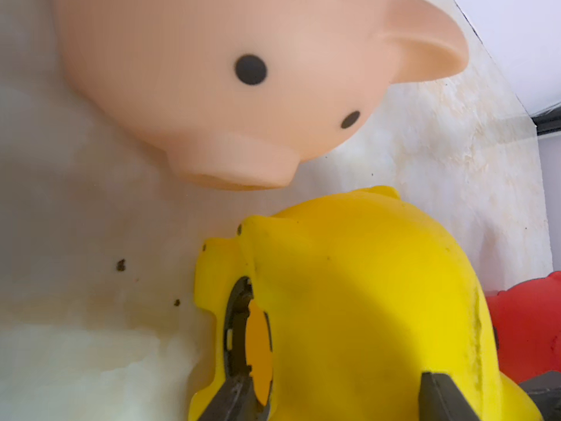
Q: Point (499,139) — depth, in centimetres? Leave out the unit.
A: 50.1
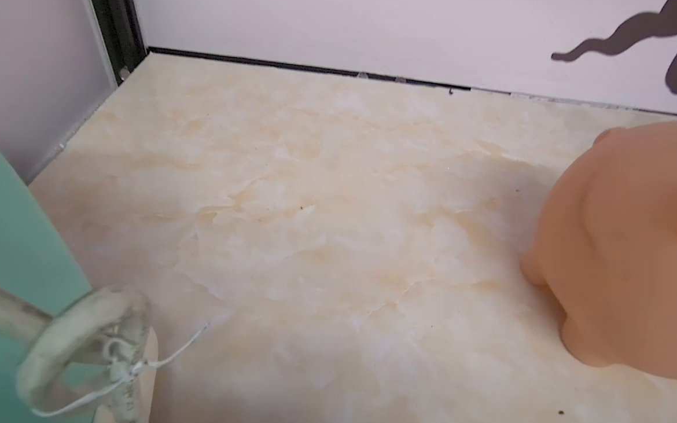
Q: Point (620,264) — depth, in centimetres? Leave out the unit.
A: 17.3
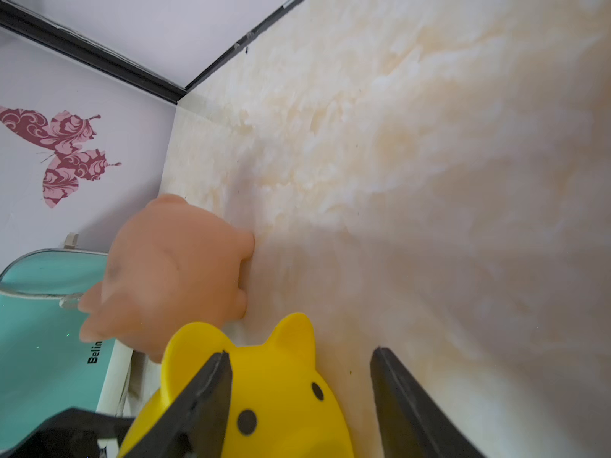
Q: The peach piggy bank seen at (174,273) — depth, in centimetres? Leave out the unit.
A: 18.2
